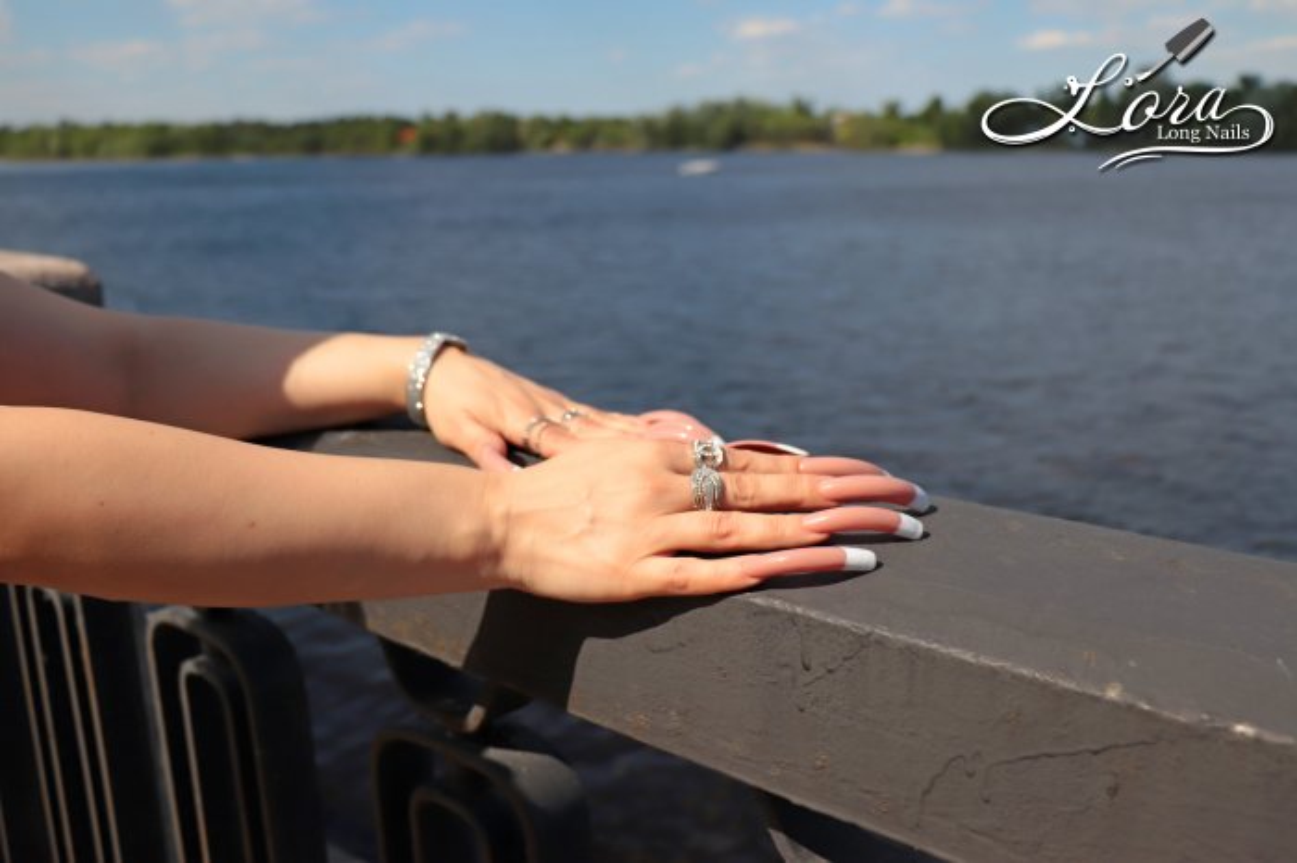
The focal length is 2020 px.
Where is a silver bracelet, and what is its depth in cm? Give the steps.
Pixel: (423, 373)
Endpoints: (410, 421), (441, 334)
Span in pixels = sqrt((441 - 410)**2 + (421 - 334)**2) = 92 px
Physical span ~ 4.8 cm
Depth = focal length * physical span / span in pixels = 2020 * 4.8 / 92 = 105.4 cm
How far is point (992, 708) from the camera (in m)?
0.708
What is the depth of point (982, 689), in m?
0.709
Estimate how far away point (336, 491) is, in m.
0.809
